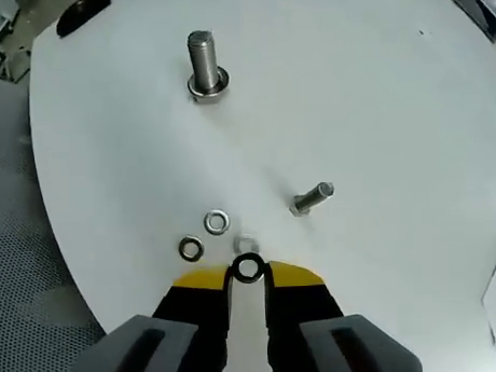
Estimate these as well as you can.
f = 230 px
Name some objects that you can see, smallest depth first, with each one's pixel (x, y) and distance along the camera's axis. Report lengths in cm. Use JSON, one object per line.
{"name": "large silver bolt", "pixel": [302, 204], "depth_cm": 15.2}
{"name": "large silver bolt", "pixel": [208, 82], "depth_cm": 17.9}

